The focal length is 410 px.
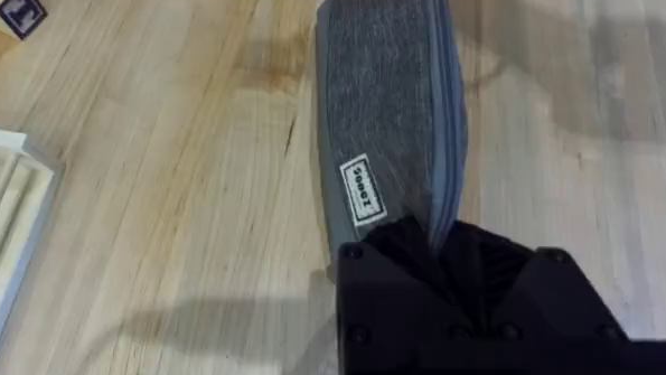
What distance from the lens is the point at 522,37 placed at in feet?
1.109

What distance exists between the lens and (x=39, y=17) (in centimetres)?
29.9

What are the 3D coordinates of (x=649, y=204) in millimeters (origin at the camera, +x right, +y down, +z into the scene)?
(225, 12, 290)

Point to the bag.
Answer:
(384,114)

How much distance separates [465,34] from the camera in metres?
0.334

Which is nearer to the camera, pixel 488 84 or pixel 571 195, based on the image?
pixel 571 195

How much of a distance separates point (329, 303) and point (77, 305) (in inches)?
5.72

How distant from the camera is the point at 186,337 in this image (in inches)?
9.08

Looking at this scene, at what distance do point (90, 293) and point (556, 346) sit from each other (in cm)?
24.1

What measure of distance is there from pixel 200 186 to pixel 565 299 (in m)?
0.217

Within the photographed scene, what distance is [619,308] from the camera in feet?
0.852

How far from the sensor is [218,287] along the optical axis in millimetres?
242

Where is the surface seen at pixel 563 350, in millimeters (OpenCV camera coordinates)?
(51, 36, 89)

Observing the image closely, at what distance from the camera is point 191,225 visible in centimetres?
25.5

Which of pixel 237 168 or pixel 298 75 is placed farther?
pixel 298 75

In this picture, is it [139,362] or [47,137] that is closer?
[139,362]

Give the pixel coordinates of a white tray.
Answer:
(2,215)

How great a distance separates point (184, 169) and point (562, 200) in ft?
0.851

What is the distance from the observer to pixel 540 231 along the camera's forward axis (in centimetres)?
27.5
